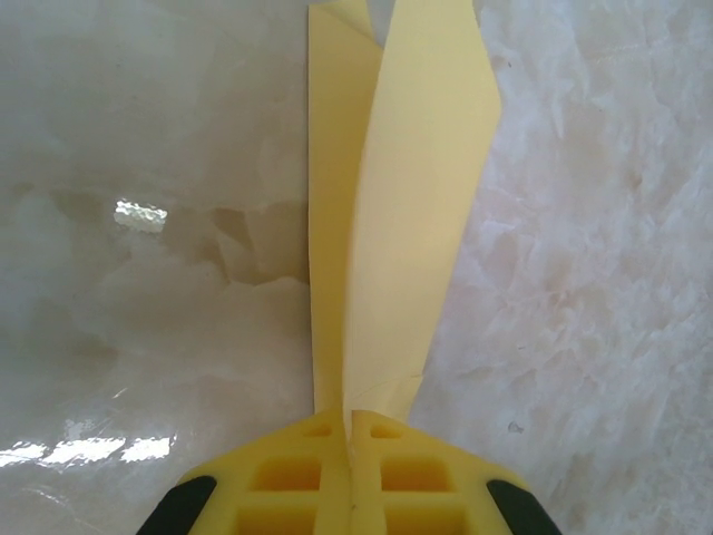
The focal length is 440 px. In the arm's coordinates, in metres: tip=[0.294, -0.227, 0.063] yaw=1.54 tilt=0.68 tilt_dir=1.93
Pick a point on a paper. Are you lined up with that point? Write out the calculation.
Paper: pixel (392, 190)
Where the gripper would land if lowered vertically: (254, 355)
Offset right in the image ≈ 0.052 m
Offset up in the image ≈ 0.048 m
Image right, in the arm's axes = (cos(yaw), sin(yaw)) = (cos(1.54), sin(1.54)) = (0.031, 1.000)
Image up, in the arm's axes = (-sin(yaw), cos(yaw)) = (-1.000, 0.031)
Move = offset right × image right + offset up × image up = 0.052 × (0.031, 1.000) + 0.048 × (-1.000, 0.031) = (-0.046, 0.053) m
New position = tip + move = (0.294, -0.227) + (-0.046, 0.053) = (0.248, -0.174) m
Distance to move = √((-0.046)² + 0.053²) = 0.070 m
Lined up (within 0.02 m)? 0.070 ≥ 0.02, so no
